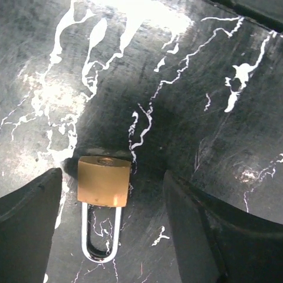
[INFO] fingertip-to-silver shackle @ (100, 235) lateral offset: Left 0.8 centimetres.
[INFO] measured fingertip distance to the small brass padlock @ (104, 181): 0.9 centimetres.
